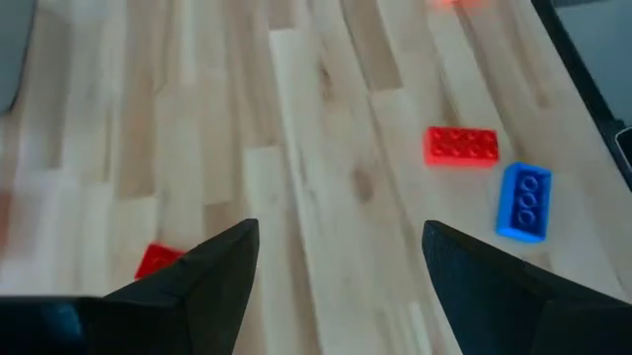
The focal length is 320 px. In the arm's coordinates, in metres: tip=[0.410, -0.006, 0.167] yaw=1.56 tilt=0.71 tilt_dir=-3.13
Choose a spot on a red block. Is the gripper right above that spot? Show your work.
Red block: pixel (459, 147)
Where the gripper would land: (335, 276)
Offset right in the picture ≈ 0.115 m
Offset up in the picture ≈ 0.111 m
Picture right, in the arm's axes = (cos(yaw), sin(yaw)) = (cos(1.56), sin(1.56)) = (0.011, 1.000)
Picture up, in the arm's axes = (-sin(yaw), cos(yaw)) = (-1.000, 0.011)
Move = offset right × picture right + offset up × picture up = 0.115 × (0.011, 1.000) + 0.111 × (-1.000, 0.011) = (-0.110, 0.116) m
New position = tip + move = (0.410, -0.006) + (-0.110, 0.116) = (0.300, 0.110) m
Length of the move = √((-0.110)² + 0.116²) = 0.160 m
Lined up (within 0.02 m)? 0.160 ≥ 0.02, so no
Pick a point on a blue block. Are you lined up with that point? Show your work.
Blue block: pixel (525, 192)
Where the gripper would land: (335, 276)
Offset right in the picture ≈ 0.170 m
Offset up in the picture ≈ 0.069 m
Picture right, in the arm's axes = (cos(yaw), sin(yaw)) = (cos(1.56), sin(1.56)) = (0.011, 1.000)
Picture up, in the arm's axes = (-sin(yaw), cos(yaw)) = (-1.000, 0.011)
Move = offset right × picture right + offset up × picture up = 0.170 × (0.011, 1.000) + 0.069 × (-1.000, 0.011) = (-0.067, 0.171) m
New position = tip + move = (0.410, -0.006) + (-0.067, 0.171) = (0.343, 0.165) m
Length of the move = √((-0.067)² + 0.171²) = 0.184 m
Lined up (within 0.02 m)? 0.184 ≥ 0.02, so no
